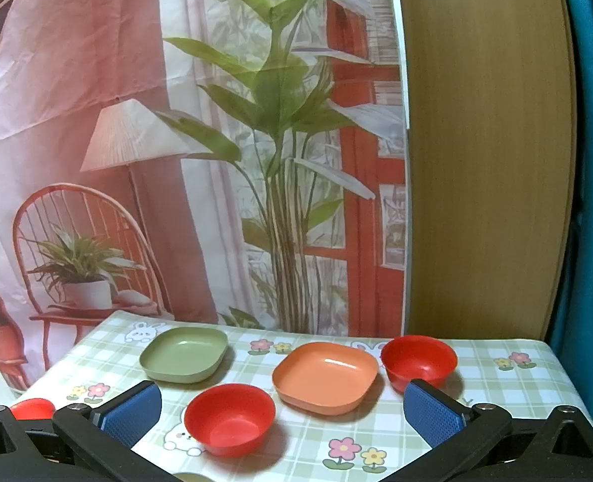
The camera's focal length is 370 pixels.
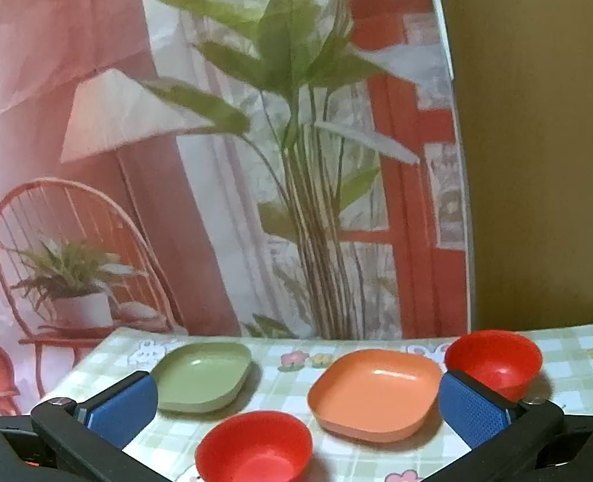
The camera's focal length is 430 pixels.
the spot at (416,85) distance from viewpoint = 0.523 m
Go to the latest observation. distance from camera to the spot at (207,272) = 0.720 m
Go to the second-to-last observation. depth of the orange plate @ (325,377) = 0.557 m
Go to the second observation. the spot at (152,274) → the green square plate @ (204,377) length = 0.236 m
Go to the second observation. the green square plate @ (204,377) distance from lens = 0.598 m
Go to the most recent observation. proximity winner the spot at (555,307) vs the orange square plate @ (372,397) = The orange square plate @ (372,397)
